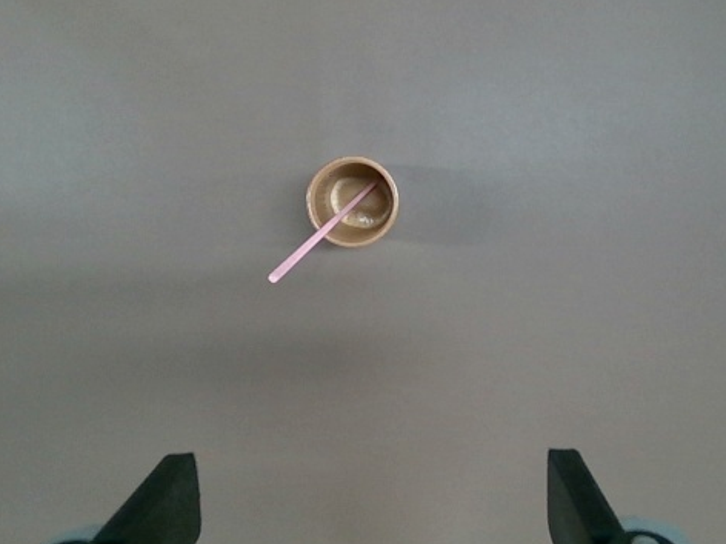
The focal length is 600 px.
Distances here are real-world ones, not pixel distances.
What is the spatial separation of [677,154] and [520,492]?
418mm

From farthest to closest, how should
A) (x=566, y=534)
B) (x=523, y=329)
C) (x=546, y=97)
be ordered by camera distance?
1. (x=523, y=329)
2. (x=546, y=97)
3. (x=566, y=534)

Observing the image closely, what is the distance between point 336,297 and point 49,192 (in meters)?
0.34

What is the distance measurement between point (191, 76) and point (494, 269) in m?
0.39

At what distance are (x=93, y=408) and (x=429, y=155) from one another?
47.9 centimetres

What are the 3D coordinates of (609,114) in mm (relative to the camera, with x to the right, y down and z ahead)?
(263, -168, 607)

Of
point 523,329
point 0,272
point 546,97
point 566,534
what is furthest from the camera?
point 0,272

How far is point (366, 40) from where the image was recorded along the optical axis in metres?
0.62

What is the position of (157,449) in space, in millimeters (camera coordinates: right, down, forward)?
(-235, 204, 715)

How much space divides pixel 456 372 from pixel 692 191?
326mm

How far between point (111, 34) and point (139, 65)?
0.142ft

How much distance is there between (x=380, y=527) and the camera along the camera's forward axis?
705 mm

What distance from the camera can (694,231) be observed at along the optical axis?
61.7cm

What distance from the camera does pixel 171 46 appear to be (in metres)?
0.64

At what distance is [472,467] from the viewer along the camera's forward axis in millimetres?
683

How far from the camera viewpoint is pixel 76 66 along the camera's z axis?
65.5 cm

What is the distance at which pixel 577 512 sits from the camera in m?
0.12

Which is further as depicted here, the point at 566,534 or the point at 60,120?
the point at 60,120

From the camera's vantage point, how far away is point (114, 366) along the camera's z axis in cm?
70.3

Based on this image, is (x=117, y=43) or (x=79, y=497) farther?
(x=79, y=497)

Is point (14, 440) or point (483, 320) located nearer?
point (483, 320)

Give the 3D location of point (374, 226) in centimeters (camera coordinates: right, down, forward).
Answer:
(1.3, -4.8, 62.7)

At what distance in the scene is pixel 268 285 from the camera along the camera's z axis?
2.209 feet
